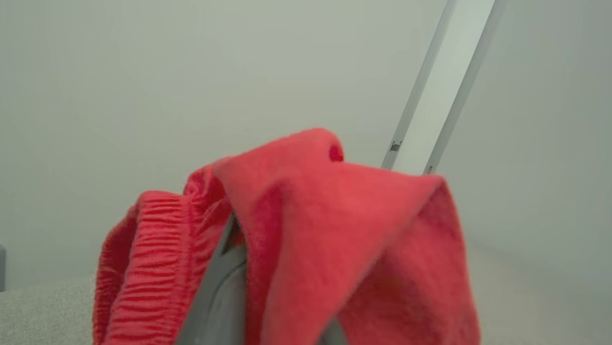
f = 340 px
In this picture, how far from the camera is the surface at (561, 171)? About 86.1cm
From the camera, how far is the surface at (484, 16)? About 98.9cm
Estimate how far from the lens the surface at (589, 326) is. About 55.3cm
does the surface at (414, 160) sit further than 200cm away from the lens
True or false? False
